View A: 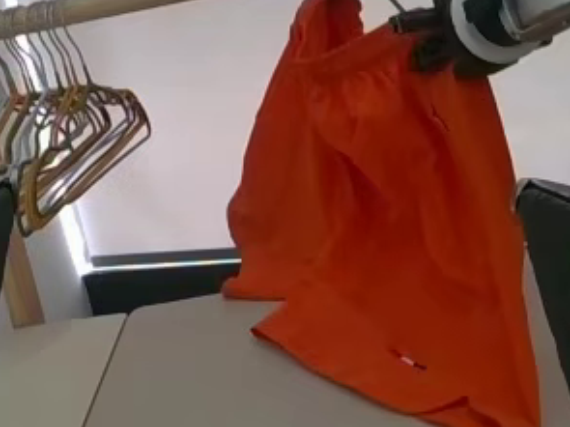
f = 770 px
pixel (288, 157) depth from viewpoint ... 715 millimetres
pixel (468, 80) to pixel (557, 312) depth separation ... 454 millimetres
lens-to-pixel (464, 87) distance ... 558 millimetres
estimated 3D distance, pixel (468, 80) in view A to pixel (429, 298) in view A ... 178 millimetres
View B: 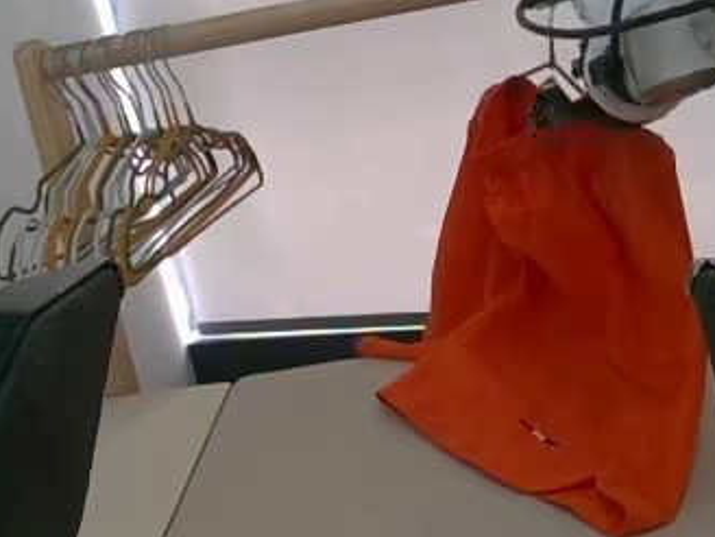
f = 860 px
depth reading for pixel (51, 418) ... 79 millimetres
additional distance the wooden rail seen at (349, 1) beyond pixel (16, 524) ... 663 millimetres
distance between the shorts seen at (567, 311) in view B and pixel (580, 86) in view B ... 175 millimetres
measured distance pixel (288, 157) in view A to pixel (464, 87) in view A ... 204 millimetres
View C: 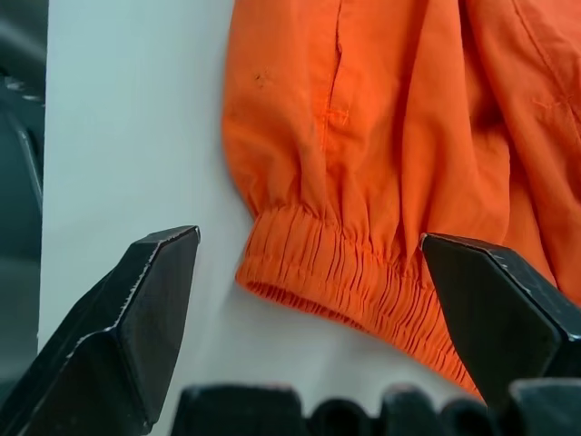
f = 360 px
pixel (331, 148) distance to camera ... 118 millimetres
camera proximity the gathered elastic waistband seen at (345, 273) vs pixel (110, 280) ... pixel (110, 280)
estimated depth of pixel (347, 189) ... 115 millimetres
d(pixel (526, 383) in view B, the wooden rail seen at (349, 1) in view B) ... 356 millimetres
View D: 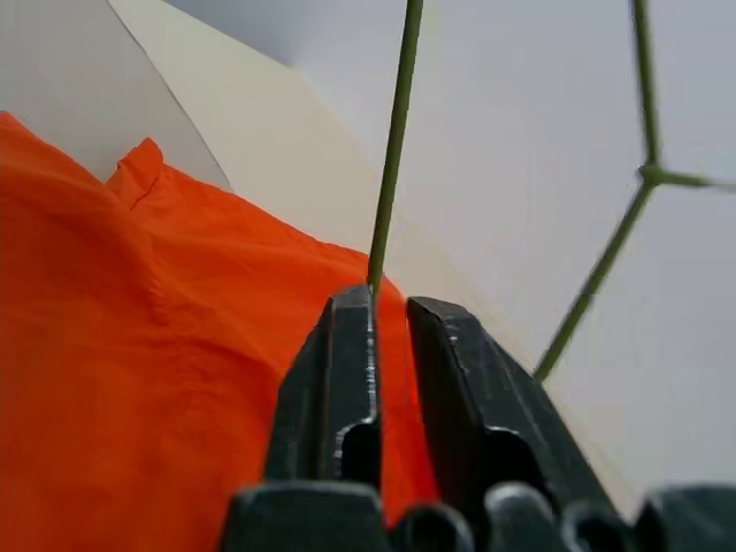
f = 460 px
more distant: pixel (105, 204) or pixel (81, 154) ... pixel (81, 154)
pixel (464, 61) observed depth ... 614 millimetres
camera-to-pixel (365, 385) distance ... 64 millimetres
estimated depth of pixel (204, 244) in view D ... 255 millimetres
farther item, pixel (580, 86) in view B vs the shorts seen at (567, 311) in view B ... the shorts seen at (567, 311) in view B
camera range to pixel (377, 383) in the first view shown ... 565 millimetres
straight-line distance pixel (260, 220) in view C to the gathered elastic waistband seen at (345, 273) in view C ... 31 millimetres
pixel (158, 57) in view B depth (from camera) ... 756 millimetres
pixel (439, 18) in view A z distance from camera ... 532 millimetres
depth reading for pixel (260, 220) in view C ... 114 millimetres
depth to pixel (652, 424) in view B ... 548 millimetres
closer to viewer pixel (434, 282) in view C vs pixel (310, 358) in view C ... pixel (434, 282) in view C
